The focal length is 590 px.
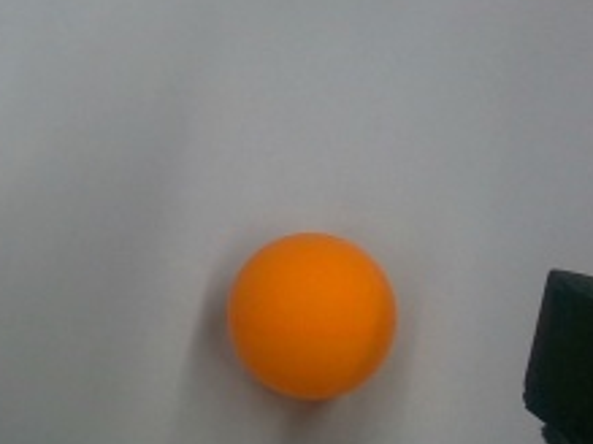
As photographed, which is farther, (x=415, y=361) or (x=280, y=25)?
(x=280, y=25)

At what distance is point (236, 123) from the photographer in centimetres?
19.5

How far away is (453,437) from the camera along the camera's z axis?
0.536 ft

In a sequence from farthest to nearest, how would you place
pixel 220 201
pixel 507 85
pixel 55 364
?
pixel 507 85, pixel 220 201, pixel 55 364

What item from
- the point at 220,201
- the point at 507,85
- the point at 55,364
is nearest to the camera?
the point at 55,364

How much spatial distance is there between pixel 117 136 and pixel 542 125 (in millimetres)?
135

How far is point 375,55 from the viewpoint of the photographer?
20.8 cm

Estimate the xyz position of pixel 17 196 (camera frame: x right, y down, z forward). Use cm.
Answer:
(-9.0, -0.9, 17.9)

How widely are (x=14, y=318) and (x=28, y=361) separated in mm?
14

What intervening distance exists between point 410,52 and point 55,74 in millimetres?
122

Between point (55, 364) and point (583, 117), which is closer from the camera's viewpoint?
point (55, 364)

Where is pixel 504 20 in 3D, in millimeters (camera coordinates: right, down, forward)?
(68, -67, 216)

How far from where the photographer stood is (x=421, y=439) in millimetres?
162

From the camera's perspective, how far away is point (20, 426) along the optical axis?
0.502ft

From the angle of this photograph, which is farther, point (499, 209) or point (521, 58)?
point (521, 58)

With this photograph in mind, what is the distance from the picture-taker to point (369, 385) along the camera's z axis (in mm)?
166

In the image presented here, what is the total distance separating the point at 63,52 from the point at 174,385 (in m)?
0.124

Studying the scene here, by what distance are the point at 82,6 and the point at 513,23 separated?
0.492 feet

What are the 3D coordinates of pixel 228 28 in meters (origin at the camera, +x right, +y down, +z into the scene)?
(-0.025, -0.068, 0.209)

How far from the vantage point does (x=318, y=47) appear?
0.683 ft

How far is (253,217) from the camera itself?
0.182 metres

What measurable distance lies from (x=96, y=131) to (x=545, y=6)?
15.7 cm

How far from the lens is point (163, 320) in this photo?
16.8cm
